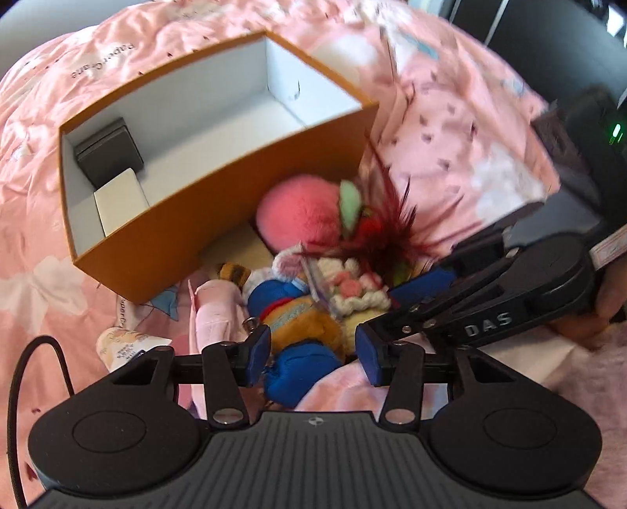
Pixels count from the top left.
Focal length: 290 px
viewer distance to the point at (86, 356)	217 millimeters
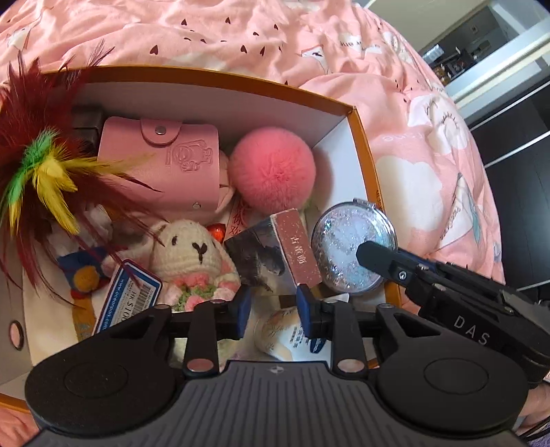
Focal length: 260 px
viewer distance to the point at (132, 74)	137 millimeters
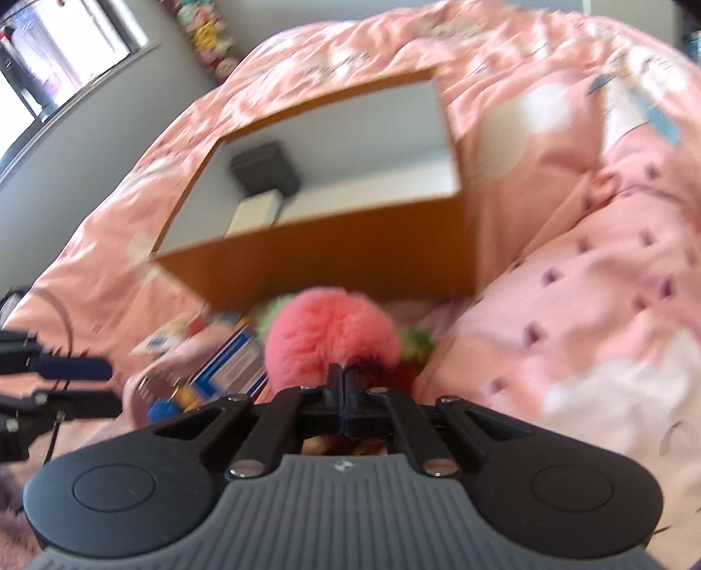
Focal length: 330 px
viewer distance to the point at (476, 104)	352 millimeters
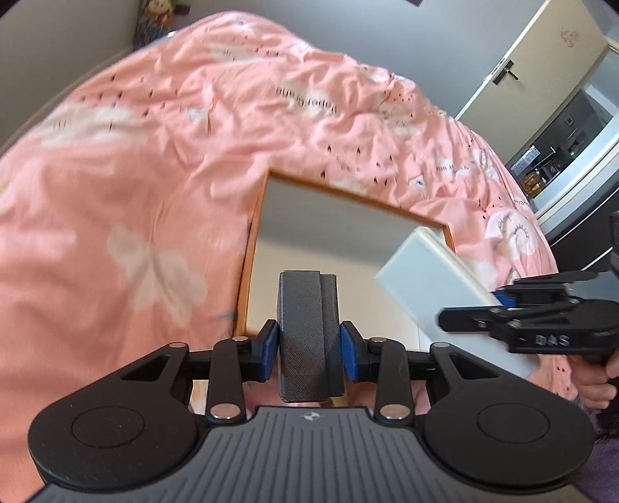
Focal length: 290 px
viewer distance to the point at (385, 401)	65 millimeters
